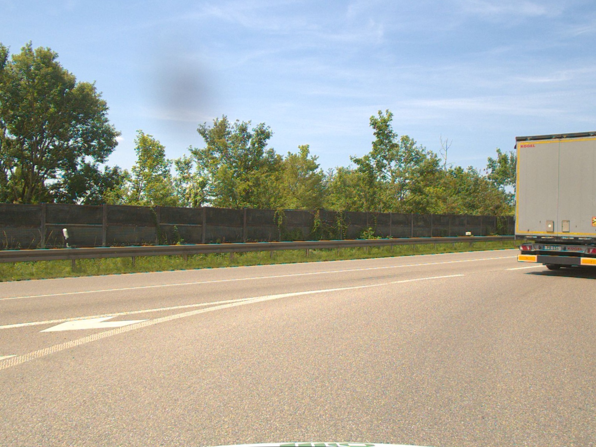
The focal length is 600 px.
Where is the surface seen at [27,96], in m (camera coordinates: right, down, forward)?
(-13.33, -5.98, 29.58)

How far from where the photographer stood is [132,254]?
1886 cm

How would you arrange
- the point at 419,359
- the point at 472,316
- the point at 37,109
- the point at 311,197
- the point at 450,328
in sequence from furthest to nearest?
the point at 311,197 → the point at 37,109 → the point at 472,316 → the point at 450,328 → the point at 419,359

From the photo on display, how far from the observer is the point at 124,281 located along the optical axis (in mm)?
15957

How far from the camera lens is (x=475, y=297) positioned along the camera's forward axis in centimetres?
1252

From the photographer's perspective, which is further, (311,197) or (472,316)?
(311,197)

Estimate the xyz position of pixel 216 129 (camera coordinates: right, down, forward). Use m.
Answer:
(-4.26, -4.65, 31.29)

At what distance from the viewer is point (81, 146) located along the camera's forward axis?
31.7 metres

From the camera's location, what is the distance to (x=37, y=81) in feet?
93.7

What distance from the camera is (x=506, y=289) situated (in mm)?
13875

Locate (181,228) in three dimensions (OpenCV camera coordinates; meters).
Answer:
(-4.27, 0.18, 21.93)

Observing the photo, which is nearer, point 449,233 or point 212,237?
point 212,237

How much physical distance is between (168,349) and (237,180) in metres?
23.1

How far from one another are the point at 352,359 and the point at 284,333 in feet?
5.40

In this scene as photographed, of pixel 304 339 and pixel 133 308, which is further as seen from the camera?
pixel 133 308

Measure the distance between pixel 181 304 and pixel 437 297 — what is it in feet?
17.0

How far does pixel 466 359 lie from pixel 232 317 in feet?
13.2

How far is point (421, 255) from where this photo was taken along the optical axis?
28925 millimetres

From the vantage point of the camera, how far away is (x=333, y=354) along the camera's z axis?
7.09 meters

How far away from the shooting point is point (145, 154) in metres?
26.2

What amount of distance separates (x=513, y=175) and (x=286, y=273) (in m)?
7.22

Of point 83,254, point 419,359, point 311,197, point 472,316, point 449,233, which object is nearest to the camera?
point 419,359

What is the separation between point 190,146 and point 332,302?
21.8 meters
